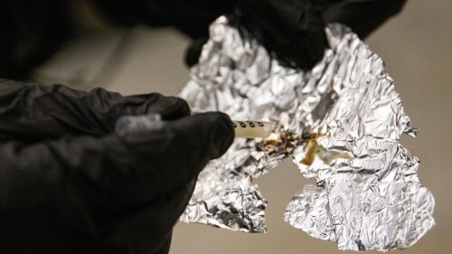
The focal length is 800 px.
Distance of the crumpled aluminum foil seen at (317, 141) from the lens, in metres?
0.369

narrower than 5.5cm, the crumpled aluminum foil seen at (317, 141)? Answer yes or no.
no

